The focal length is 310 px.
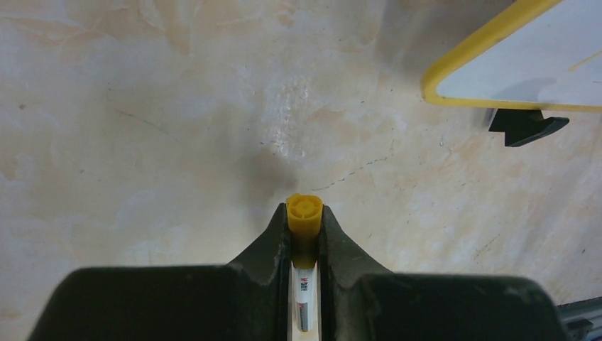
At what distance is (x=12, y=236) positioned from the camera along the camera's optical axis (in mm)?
120

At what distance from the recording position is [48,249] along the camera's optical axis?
12.7cm

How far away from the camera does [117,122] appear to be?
4.67 inches

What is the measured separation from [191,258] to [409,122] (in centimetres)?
14.1

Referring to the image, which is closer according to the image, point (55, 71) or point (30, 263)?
point (55, 71)

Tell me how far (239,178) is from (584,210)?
370 mm

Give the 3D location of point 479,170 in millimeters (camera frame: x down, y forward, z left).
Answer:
(0, 222, -126)

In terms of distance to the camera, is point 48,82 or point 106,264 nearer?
point 48,82

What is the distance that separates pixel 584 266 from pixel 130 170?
20.15 inches

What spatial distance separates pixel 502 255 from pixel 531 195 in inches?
2.48

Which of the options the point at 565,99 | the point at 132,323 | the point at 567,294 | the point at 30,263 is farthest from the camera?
the point at 567,294

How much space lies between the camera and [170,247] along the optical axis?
14.9cm

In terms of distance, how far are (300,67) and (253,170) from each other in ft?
0.17

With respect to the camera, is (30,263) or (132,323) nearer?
(132,323)

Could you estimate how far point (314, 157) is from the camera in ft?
0.53

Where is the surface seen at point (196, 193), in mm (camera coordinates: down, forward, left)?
(11, 143, 51)

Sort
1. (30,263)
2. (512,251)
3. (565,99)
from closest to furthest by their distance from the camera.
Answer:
(30,263) < (565,99) < (512,251)

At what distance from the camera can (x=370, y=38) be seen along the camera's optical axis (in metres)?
0.15

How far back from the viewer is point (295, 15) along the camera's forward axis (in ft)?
0.43

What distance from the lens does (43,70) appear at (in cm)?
10.4

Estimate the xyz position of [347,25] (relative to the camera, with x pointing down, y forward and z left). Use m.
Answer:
(-0.067, 0.140, -0.019)

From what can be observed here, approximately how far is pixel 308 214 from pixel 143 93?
3.13 inches

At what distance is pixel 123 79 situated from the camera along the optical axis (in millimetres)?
114
